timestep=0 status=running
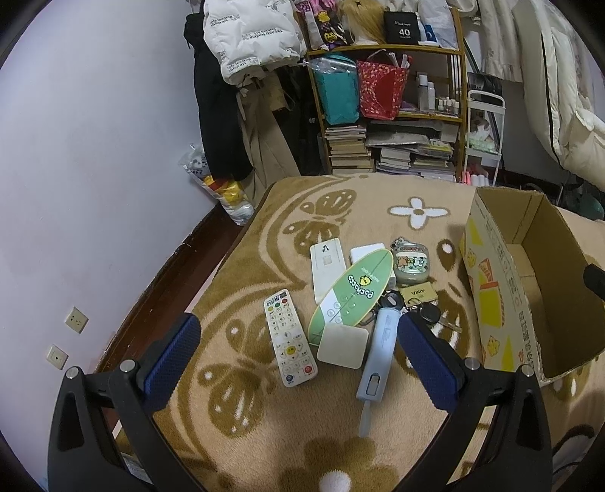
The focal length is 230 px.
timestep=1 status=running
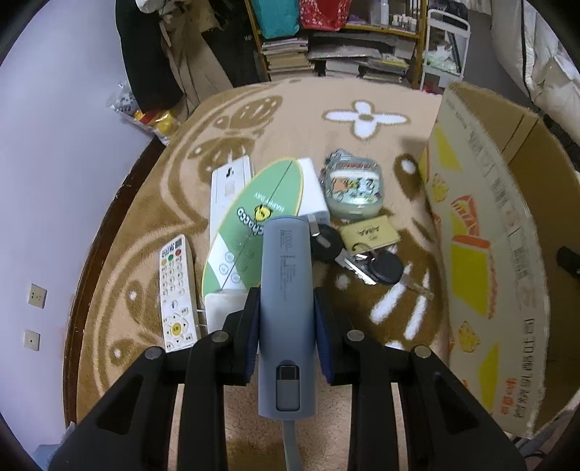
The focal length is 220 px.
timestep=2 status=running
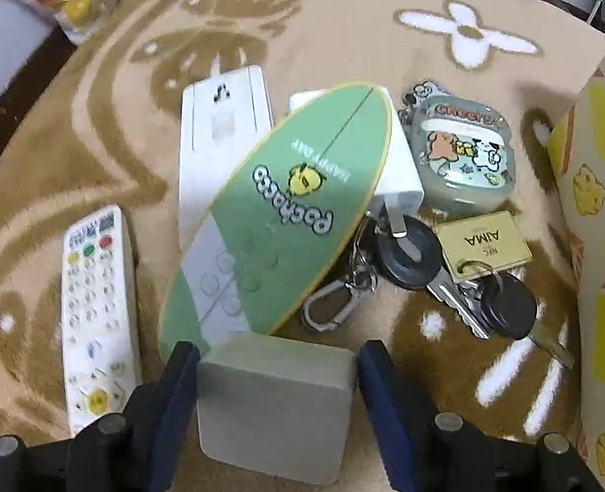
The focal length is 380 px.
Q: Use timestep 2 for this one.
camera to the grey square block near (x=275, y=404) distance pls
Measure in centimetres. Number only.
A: 10.5
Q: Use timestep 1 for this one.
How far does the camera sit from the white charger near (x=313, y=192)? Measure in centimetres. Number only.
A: 18.6
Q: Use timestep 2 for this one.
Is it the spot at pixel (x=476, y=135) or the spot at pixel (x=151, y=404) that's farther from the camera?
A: spot at pixel (x=476, y=135)
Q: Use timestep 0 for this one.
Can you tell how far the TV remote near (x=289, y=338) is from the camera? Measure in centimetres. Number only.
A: 27.0
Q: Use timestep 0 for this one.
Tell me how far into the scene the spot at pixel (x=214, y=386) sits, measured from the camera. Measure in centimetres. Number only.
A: 25.6
